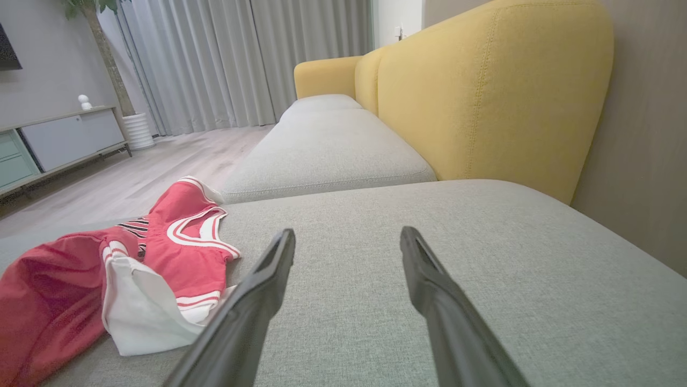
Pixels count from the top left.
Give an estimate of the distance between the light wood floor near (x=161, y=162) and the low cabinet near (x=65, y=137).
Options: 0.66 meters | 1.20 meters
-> 0.66 meters
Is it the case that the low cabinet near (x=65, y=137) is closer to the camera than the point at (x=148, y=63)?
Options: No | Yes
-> Yes
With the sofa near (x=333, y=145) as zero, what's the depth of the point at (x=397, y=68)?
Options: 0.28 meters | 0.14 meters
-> 0.28 meters
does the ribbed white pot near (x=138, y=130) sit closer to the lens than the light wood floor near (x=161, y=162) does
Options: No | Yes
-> No
